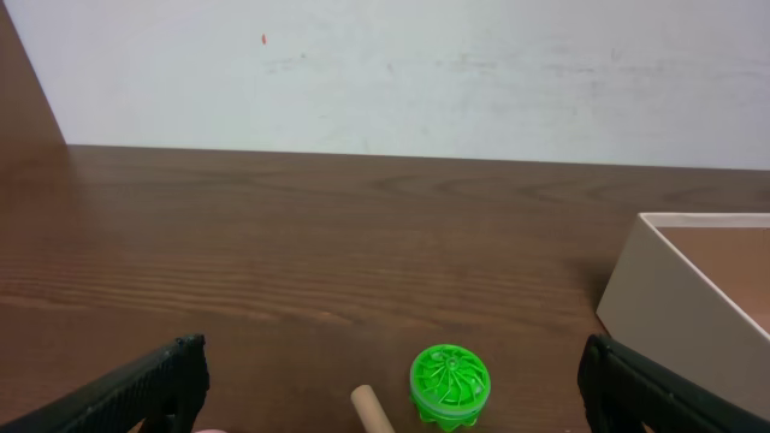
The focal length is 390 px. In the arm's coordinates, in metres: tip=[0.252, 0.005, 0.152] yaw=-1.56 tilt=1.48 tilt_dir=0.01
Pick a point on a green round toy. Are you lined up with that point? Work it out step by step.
Green round toy: pixel (450, 384)
Spot straight below the gripper: below the picture
Gap right in the picture ≈ 0.045 m
Gap up in the picture ≈ 0.090 m
Picture right, in the arm's axes = (cos(yaw), sin(yaw)) = (cos(-1.56), sin(-1.56)) = (0.011, -1.000)
Picture up, in the arm's axes = (-sin(yaw), cos(yaw)) = (1.000, 0.011)
Move = gap right × picture right + gap up × picture up = 0.045 × (0.011, -1.000) + 0.090 × (1.000, 0.011) = (0.090, -0.044) m
Target = tip + move = (0.252, 0.005) + (0.090, -0.044) = (0.342, -0.039) m
Length of the move = √(0.090² + (-0.044)²) = 0.100 m
Lined up (within 0.02 m)? 0.100 ≥ 0.02, so no
